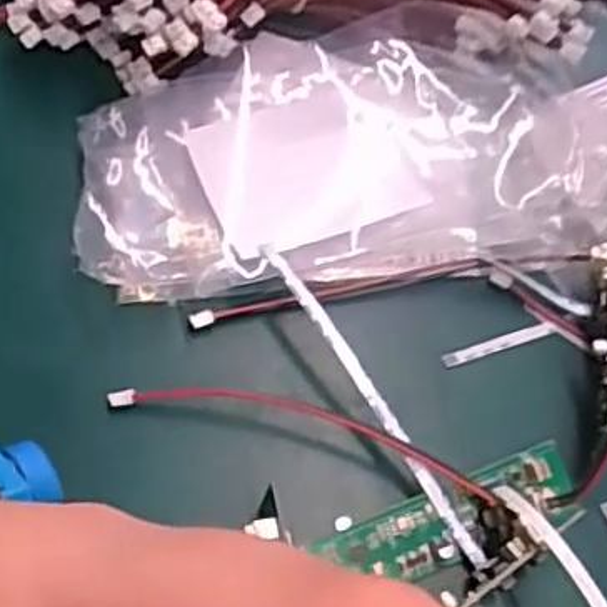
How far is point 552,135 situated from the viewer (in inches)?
12.77

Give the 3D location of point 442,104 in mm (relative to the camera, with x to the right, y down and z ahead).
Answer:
(44, -62, 333)

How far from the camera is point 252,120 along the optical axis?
0.33 metres

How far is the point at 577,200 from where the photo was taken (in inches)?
12.68

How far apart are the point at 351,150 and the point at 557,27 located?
0.07 metres

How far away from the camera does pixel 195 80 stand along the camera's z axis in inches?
13.16

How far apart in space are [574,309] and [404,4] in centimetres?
11.4

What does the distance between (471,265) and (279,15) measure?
0.11 metres

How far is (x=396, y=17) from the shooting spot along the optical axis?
1.116ft

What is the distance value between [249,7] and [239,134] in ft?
0.14

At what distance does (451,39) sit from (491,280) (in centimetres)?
8.4

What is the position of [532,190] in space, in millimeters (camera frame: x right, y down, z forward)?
(70, -33, 319)

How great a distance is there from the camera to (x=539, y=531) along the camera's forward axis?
267 mm

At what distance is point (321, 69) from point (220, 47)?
34 mm

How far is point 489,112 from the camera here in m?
0.34

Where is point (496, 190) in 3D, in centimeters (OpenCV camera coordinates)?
(5.9, -3.3, 31.7)

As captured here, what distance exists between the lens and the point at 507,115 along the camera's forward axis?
1.084 feet

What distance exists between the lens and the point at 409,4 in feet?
1.11
